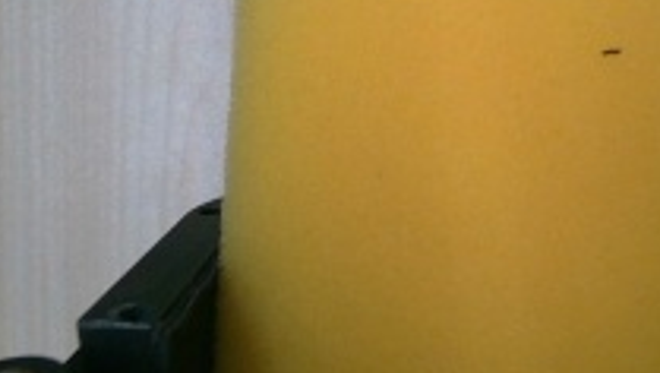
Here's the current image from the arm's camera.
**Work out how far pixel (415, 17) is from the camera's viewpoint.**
~65 mm.

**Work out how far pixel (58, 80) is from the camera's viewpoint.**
~169 mm.

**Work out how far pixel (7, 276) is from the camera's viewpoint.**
~164 mm.

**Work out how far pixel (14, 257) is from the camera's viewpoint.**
~165 mm.

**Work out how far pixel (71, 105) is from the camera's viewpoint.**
~168 mm.

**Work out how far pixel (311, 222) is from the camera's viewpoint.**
~65 mm.

